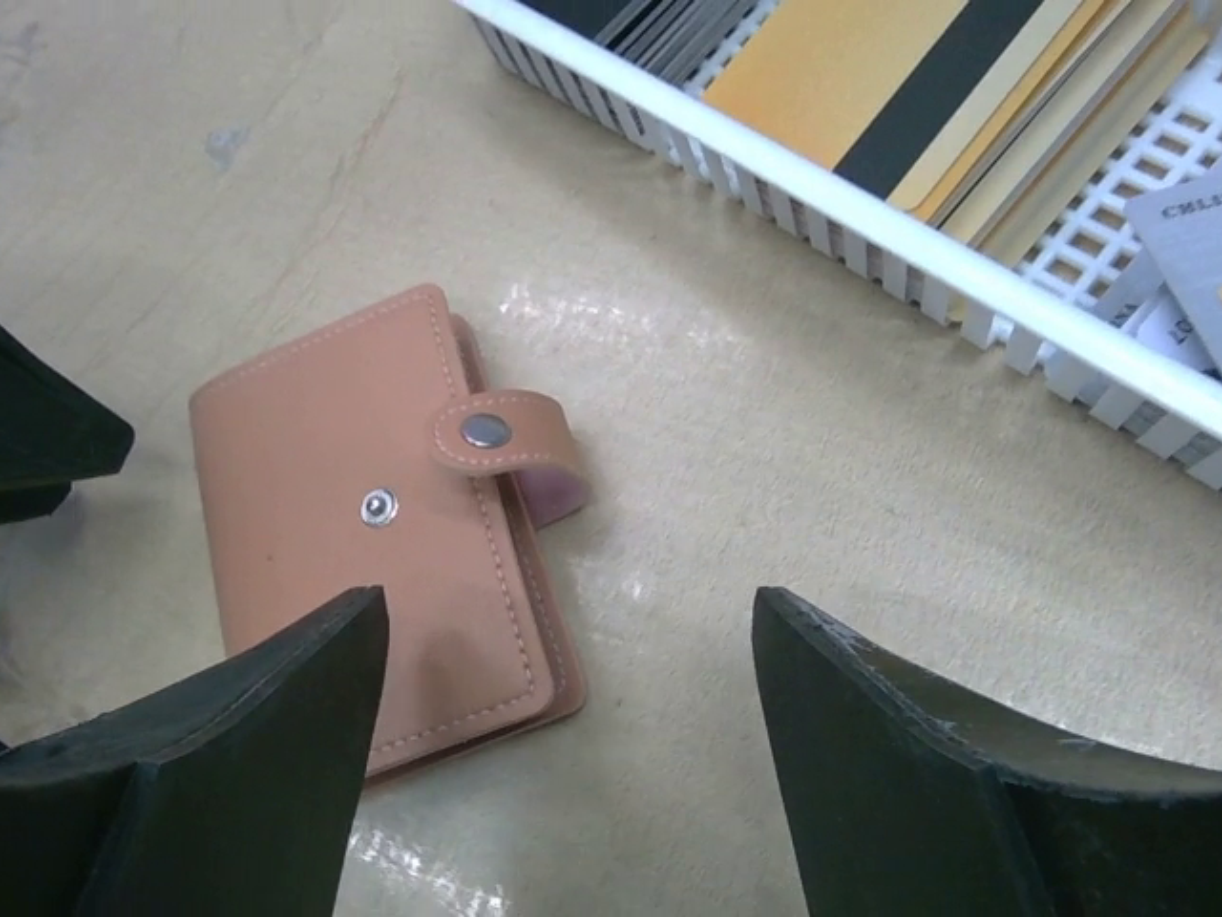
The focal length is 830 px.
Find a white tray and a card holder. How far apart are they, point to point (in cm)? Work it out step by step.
White tray: at (1173, 409), depth ≈ 12.4 cm
Card holder: at (386, 472), depth ≈ 18.3 cm
Difference in the image plane ≈ 13.2 cm
Depth difference = 18.3 - 12.4 = 5.9 cm
Straight-line distance = sqrt(difference in the image plane^2 + depth difference^2) = sqrt(13.2^2 + 5.9^2) = 14.5 cm
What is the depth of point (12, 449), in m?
0.17
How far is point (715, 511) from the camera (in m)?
0.18
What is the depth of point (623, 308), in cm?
20.3
